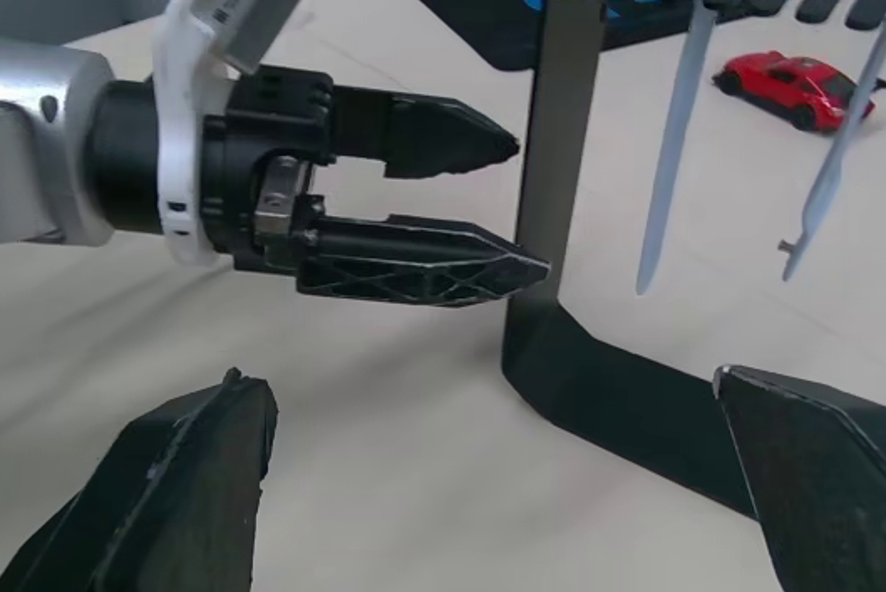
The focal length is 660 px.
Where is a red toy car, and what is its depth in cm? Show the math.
Pixel: (801, 89)
Opposite edges: (772, 112), (798, 57)
Apparent size = sqrt((798 - 772)^2 + (112 - 57)^2) = 61 px
True size: about 4.0 cm
Distance from the camera = focal length * true size / apparent size = 660 * 4.0 / 61 = 43.3 cm
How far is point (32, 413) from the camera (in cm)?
28.8
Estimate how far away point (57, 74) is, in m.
0.198
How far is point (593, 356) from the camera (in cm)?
29.5
